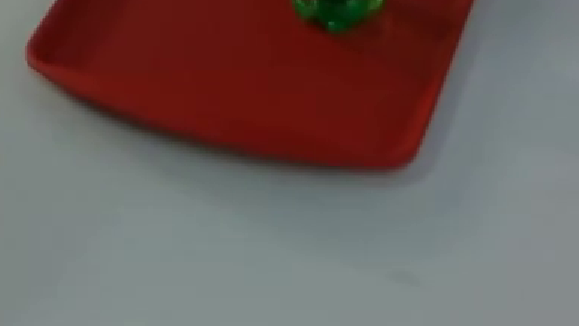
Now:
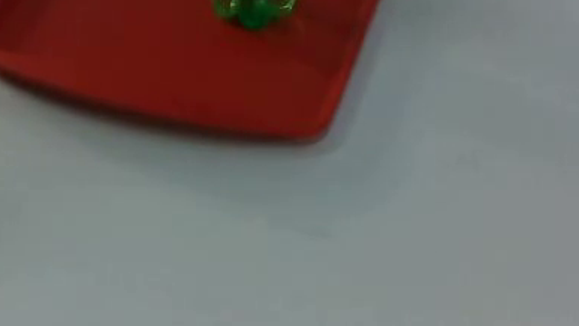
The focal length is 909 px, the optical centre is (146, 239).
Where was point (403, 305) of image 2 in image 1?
out of view
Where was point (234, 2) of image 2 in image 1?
[316, 3]
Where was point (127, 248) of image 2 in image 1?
[202, 294]
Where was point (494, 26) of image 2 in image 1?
out of view
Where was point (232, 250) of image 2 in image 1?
[312, 296]
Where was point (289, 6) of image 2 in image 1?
[376, 6]
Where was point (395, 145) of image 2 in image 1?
[491, 171]
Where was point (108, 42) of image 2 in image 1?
[181, 51]
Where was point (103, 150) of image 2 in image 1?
[177, 179]
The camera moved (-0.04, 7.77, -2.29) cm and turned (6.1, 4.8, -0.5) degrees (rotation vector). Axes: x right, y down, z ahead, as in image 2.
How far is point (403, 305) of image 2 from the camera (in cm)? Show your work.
Same point in image 1: out of view, so can't triangulate
Depth by eye ≈ 49.0 cm
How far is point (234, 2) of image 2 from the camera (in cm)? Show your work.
Same point in image 1: (316, 3)
Lens distortion: small
With the camera's turn undone = (316, 3) rotated by (-6.1, -4.8, 0.5) degrees = (237, 107)
Parallax in y = 107 − 2 = 105 px
Pixels from centre = 107 − 239 = -132 px
Depth = (focal length × move down − pixels from centre × move ahead) / parallax = (909 × 7.77 − (-132) × (-2.29)) / 105 = (7062.93 − 302.28) / 105 = 6760.65 / 105 = 64.4 cm
